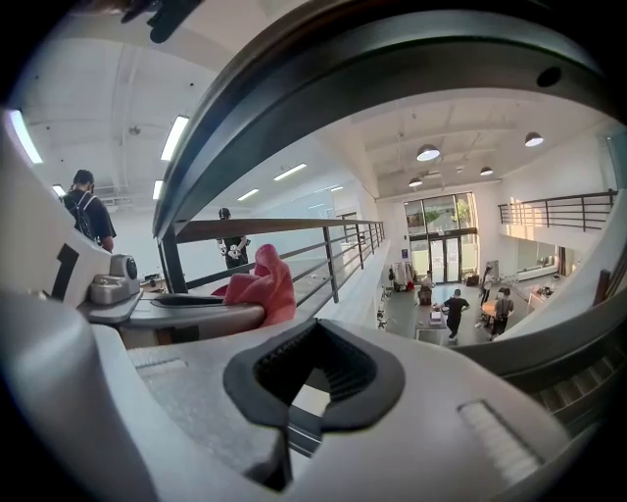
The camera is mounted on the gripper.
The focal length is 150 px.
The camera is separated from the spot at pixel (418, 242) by 19.5 feet.
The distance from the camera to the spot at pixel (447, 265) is 17.9 feet.
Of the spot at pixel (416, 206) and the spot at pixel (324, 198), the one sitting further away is the spot at pixel (416, 206).
